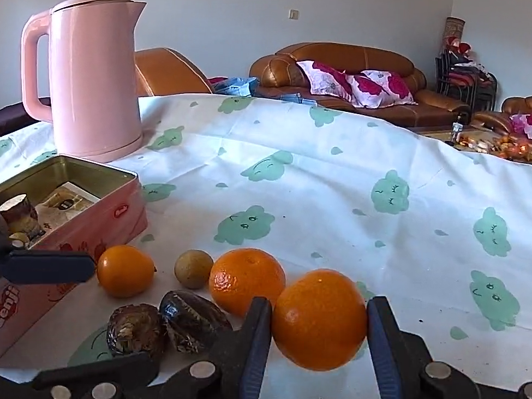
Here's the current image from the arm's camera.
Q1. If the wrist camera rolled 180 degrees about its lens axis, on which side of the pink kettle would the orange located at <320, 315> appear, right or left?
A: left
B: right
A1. A: left

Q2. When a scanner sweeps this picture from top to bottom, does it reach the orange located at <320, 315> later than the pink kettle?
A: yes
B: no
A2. A: yes

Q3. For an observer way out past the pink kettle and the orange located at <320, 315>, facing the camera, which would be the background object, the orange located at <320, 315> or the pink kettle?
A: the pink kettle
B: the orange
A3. B: the orange

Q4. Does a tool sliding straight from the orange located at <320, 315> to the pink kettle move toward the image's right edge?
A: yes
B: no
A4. B: no

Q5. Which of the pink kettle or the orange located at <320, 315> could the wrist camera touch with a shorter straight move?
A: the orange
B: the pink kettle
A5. A: the orange

